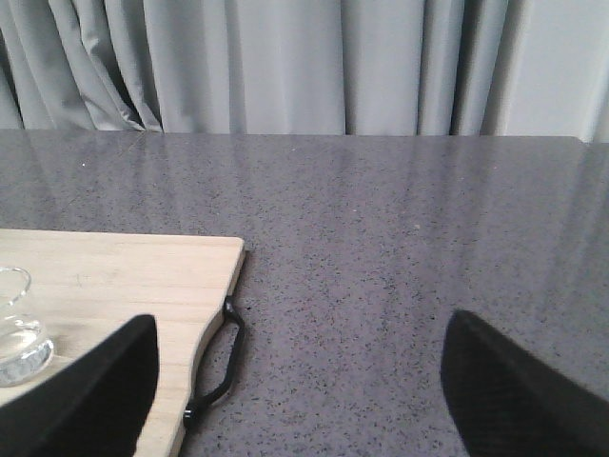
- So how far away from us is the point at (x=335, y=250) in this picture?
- ~459 mm.
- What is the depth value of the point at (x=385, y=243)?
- ~470 mm.
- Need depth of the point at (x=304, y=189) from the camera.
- ~574 mm.
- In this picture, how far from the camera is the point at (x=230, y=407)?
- ~305 mm.
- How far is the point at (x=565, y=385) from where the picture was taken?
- ~81 mm.
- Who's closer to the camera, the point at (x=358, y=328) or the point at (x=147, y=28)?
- The point at (x=358, y=328).
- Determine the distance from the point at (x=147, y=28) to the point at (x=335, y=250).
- ~444 mm.
